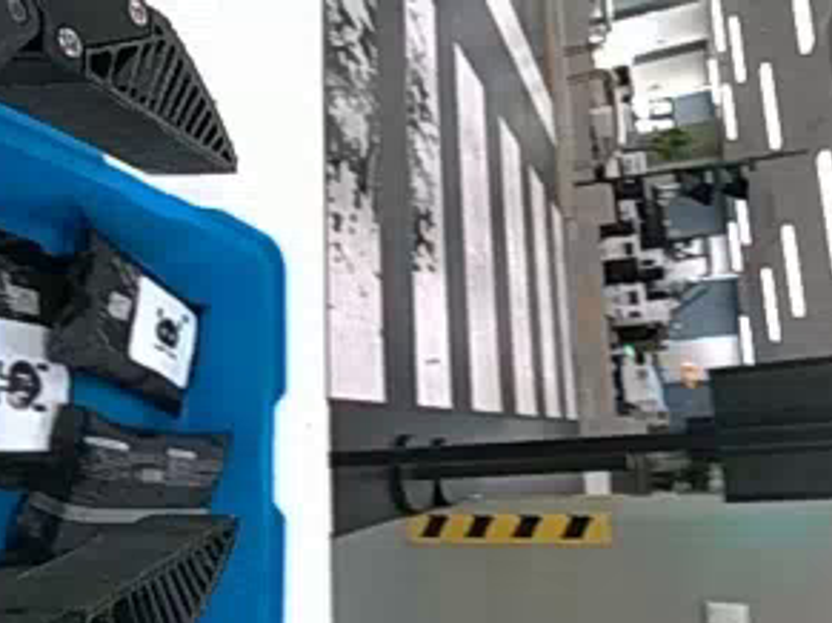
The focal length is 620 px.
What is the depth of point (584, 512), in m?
2.354
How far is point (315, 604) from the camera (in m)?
0.599
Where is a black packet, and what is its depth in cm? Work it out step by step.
Location: (124, 335)
Edge pixels: (107, 377), (151, 278)
Size in the image = sqrt((151 - 107)^2 + (377 - 278)^2) = 108 px
Real size: about 6.9 cm
Depth = focal length * real size / size in the image = 620 * 6.9 / 108 = 39.6 cm
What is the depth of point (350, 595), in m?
2.065
